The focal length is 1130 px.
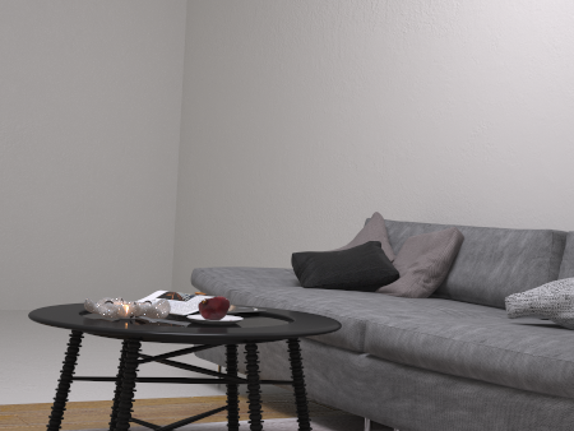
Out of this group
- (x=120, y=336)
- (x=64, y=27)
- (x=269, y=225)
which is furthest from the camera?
(x=64, y=27)

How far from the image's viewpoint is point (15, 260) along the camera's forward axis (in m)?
8.04

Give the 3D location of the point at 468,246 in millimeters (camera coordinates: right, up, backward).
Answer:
(744, -127, -4619)

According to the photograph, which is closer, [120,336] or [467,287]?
[120,336]

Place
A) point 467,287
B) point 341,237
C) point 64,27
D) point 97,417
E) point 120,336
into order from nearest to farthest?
1. point 120,336
2. point 97,417
3. point 467,287
4. point 341,237
5. point 64,27

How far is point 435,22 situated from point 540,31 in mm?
820

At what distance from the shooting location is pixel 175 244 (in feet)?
28.0

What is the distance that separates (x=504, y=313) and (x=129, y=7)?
16.2 ft

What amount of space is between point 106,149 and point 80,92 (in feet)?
1.50

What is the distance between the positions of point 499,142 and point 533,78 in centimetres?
35

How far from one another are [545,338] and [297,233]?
3670 mm

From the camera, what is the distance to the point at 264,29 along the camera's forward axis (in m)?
7.29

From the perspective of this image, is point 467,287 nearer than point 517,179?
Yes

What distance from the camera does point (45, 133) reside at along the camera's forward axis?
8095 millimetres

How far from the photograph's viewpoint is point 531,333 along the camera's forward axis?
3.25 meters

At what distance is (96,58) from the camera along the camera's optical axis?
8249 mm

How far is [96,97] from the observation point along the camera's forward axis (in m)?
8.25

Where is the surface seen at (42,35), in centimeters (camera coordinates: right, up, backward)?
(-174, 129, -807)

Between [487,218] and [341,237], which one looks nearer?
[487,218]

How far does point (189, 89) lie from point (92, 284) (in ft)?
5.23

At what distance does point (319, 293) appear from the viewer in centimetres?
443

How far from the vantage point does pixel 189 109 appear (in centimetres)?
840

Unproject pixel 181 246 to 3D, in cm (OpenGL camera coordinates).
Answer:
(-77, -23, -841)
